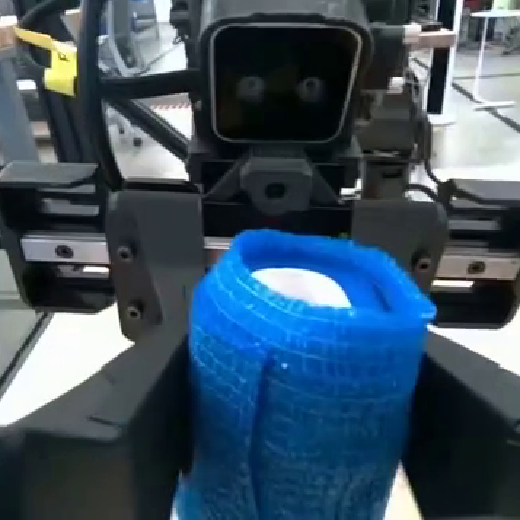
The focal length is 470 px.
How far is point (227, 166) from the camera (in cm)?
16.3
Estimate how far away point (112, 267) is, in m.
0.150
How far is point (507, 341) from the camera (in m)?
0.389
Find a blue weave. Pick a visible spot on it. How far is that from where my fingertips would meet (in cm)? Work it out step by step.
Where the fingertips would meet: pixel (286, 336), depth ≈ 10.9 cm
Blue weave: pixel (306, 375), depth ≈ 7.2 cm
Ahead = object depth − fingertip depth = 7.2 − 10.9 = -3.7 cm
Right of the fingertips ≈ 0.0 cm
Down from the fingertips ≈ 0.0 cm
Straight-line distance = √(ahead² + right² + down²) = √((-3.7)² + 0.0² + 0.0²) = 3.7 cm
